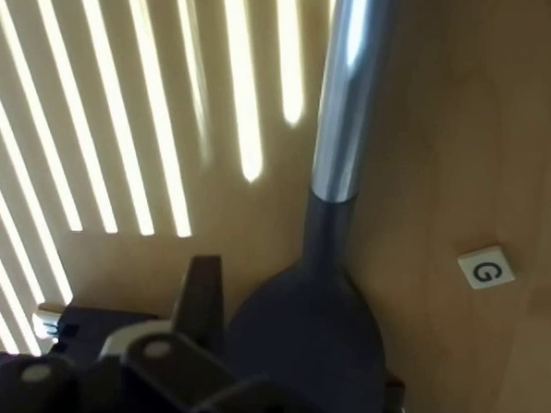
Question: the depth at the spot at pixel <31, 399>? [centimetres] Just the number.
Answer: 10

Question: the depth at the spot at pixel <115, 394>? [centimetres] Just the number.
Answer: 11

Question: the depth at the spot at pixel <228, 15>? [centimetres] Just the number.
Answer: 24

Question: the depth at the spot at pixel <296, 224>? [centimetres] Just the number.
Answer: 29

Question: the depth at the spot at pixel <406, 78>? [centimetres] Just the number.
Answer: 24

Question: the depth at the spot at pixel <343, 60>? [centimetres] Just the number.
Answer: 21

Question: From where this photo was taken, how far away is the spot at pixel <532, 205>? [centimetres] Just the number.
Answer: 26

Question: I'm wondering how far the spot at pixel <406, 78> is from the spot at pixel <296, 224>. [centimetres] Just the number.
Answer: 8

